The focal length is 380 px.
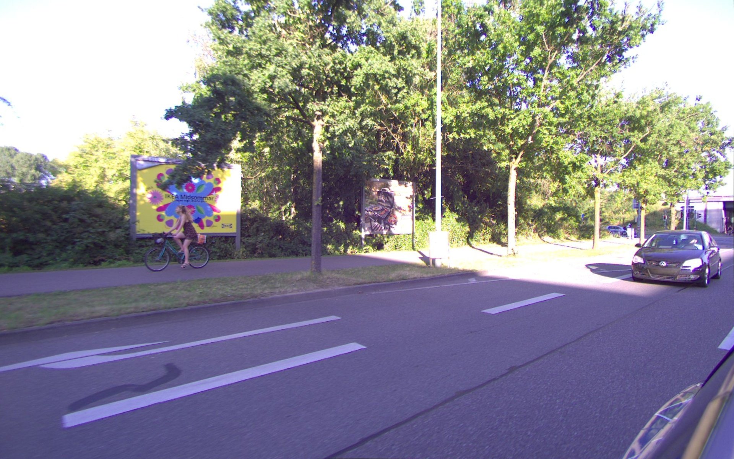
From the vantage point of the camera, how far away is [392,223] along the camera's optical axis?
20.7 meters

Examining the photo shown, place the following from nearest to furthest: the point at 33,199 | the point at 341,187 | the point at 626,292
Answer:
1. the point at 626,292
2. the point at 33,199
3. the point at 341,187

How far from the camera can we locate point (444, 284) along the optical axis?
969 cm

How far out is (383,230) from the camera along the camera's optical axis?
66.6ft

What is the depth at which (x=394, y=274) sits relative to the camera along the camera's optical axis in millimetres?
10180

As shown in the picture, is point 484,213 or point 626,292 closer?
point 626,292

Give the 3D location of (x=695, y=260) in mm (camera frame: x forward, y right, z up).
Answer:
(9691, 8508, -870)

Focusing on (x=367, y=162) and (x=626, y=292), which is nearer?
(x=626, y=292)

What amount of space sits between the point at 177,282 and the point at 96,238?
5.64 meters

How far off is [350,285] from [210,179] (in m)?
9.14

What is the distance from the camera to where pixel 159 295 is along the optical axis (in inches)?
282

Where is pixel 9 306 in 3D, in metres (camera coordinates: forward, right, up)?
(6.20, -5.77, -1.28)

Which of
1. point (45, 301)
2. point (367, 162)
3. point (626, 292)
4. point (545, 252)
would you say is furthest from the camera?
point (545, 252)

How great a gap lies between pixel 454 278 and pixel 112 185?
1762cm

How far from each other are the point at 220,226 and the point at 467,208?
581 inches

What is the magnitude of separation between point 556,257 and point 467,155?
9.80m

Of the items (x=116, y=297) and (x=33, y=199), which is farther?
(x=33, y=199)

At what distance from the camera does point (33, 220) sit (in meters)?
11.7

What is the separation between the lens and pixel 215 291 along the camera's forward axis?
7618 millimetres

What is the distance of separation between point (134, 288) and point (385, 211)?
1410cm

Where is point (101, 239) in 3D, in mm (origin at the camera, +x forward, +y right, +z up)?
(12403, -8502, -440)

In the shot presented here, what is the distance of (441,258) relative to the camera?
1290 centimetres

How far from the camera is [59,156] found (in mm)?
19796
